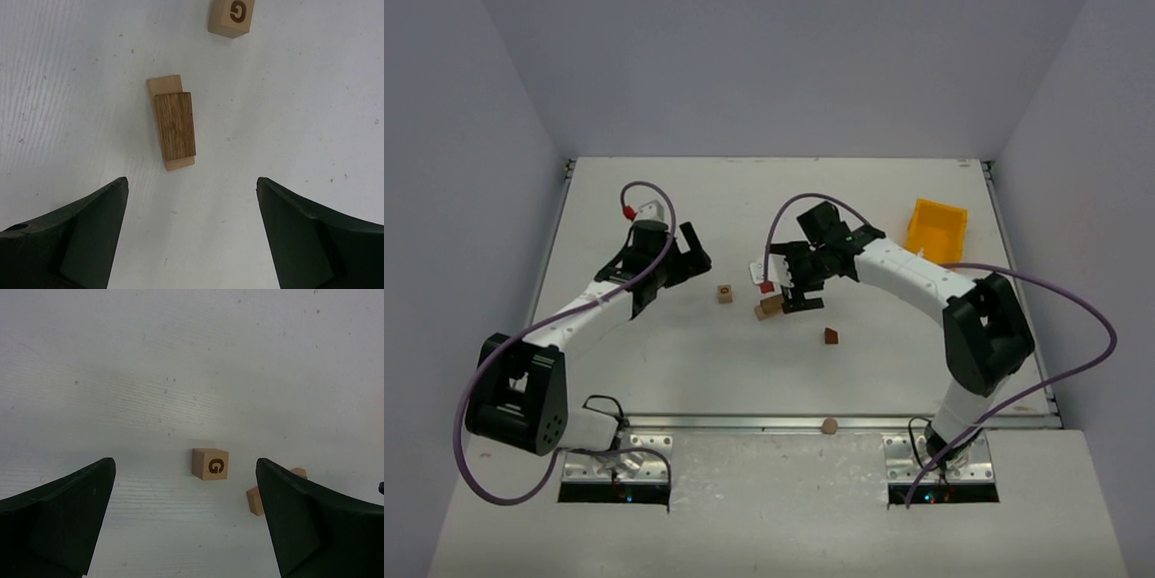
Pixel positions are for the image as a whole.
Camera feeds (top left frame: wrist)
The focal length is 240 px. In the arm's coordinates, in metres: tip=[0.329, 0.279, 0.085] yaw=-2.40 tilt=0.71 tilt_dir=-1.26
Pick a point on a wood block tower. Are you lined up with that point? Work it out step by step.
Wood block tower: pixel (172, 124)
Going straight down, the gripper lands at: (166, 149)
Gap right in the image ≈ 0.005 m
Gap up in the image ≈ 0.023 m
Image right, in the arm's axes = (cos(yaw), sin(yaw)) = (cos(-2.40), sin(-2.40)) = (-0.737, -0.675)
Image up, in the arm's axes = (-sin(yaw), cos(yaw)) = (0.675, -0.737)
Move = gap right × image right + gap up × image up = 0.005 × (-0.737, -0.675) + 0.023 × (0.675, -0.737) = (0.012, -0.020) m
Goal = tip + move = (0.329, 0.279) + (0.012, -0.020) = (0.341, 0.259) m
Distance to move = √(0.012² + (-0.020)²) = 0.023 m
Lined up (within 0.02 m)? 0.023 ≥ 0.02, so no
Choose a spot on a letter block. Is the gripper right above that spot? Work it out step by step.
Letter block: pixel (231, 16)
Going straight down, the gripper lands at: (166, 149)
Gap right in the image ≈ 0.062 m
Gap up in the image ≈ 0.118 m
Image right, in the arm's axes = (cos(yaw), sin(yaw)) = (cos(-2.40), sin(-2.40)) = (-0.737, -0.675)
Image up, in the arm's axes = (-sin(yaw), cos(yaw)) = (0.675, -0.737)
Move = gap right × image right + gap up × image up = 0.062 × (-0.737, -0.675) + 0.118 × (0.675, -0.737) = (0.034, -0.129) m
Goal = tip + move = (0.329, 0.279) + (0.034, -0.129) = (0.363, 0.150) m
Distance to move = √(0.034² + (-0.129)²) = 0.133 m
Lined up (within 0.02 m)? 0.133 ≥ 0.02, so no
